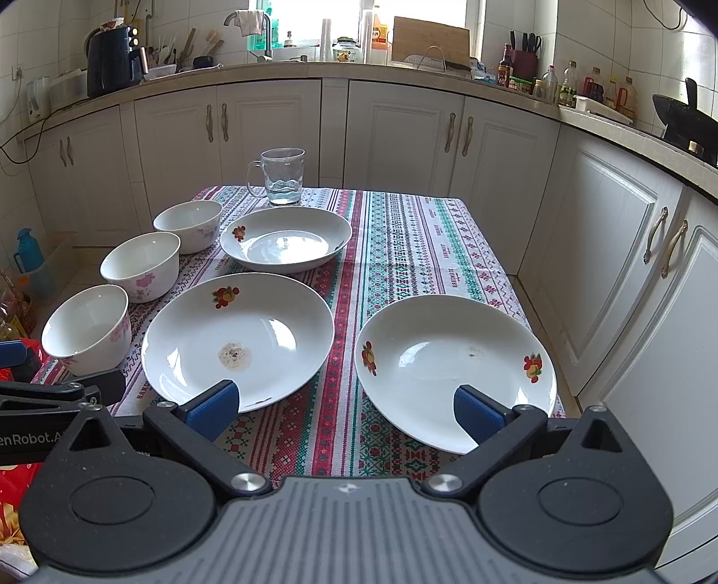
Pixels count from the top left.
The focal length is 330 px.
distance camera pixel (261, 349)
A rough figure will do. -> 31 cm
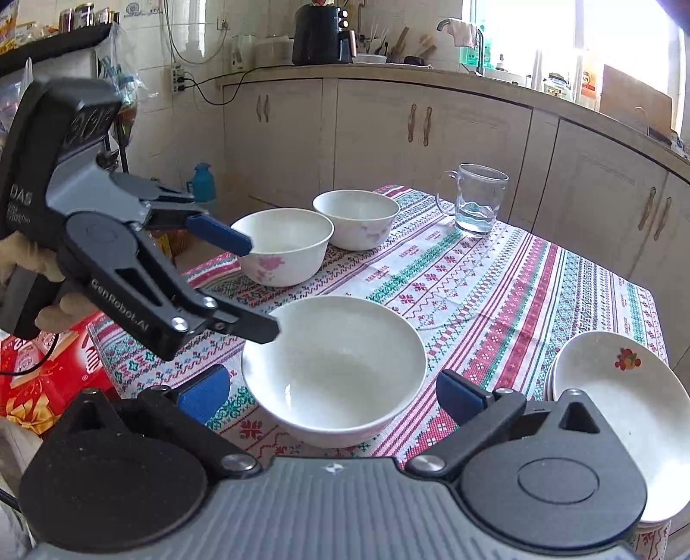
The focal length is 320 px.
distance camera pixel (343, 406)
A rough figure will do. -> 20 cm
